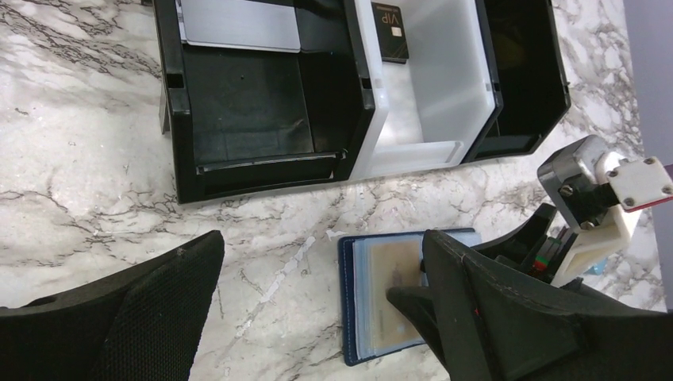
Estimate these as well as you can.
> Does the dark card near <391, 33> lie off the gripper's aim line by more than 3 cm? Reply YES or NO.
YES.
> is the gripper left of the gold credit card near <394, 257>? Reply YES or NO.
YES.
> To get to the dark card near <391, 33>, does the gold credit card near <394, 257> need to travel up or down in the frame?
Up.
